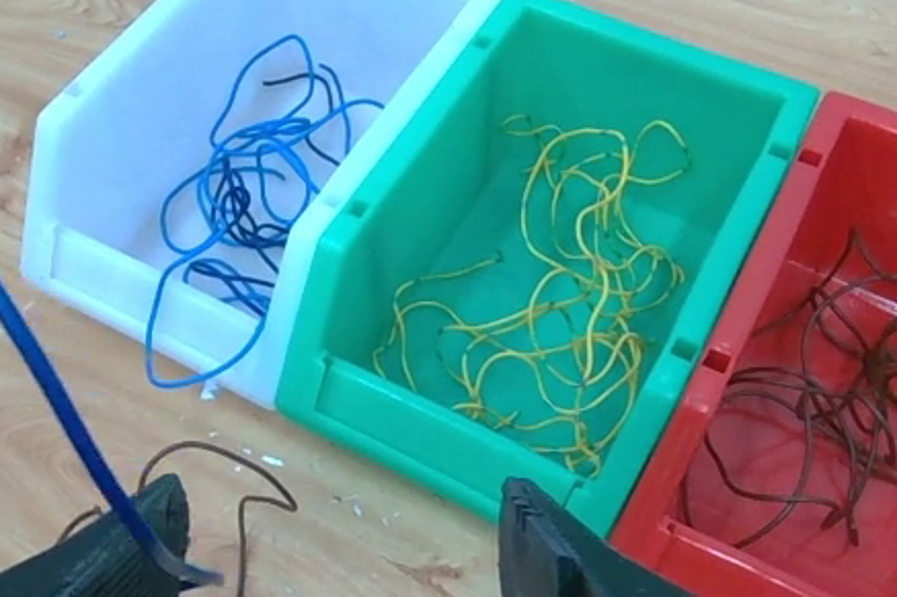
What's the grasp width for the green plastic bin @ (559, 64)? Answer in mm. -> Around 119 millimeters, I'd say.
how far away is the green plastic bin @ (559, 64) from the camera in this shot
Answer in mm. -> 341 millimeters or so.
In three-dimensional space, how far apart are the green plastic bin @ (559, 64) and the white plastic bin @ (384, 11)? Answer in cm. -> Approximately 7.9 centimeters.
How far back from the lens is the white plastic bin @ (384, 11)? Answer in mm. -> Depth: 366 millimeters.
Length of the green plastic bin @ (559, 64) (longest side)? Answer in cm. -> That's around 18.4 centimeters.
